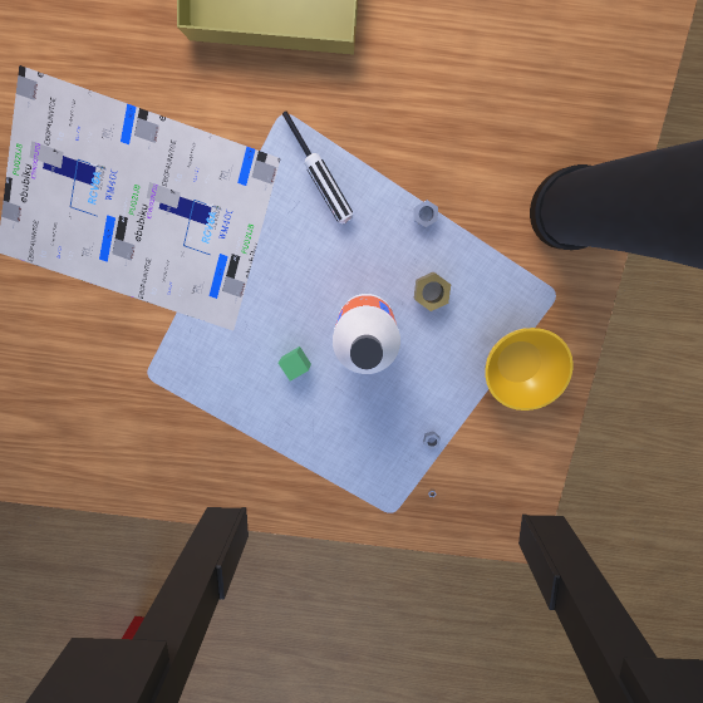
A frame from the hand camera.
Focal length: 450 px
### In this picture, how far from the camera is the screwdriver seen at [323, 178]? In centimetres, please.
approx. 48.9cm

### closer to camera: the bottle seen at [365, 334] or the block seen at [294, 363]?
the bottle

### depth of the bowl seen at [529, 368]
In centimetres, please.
approx. 55.5cm

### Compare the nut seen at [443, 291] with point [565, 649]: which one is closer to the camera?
the nut seen at [443, 291]

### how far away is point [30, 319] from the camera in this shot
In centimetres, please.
approx. 56.2cm

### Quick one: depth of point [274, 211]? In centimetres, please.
approx. 51.9cm

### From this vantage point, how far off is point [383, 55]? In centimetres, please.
approx. 47.4cm

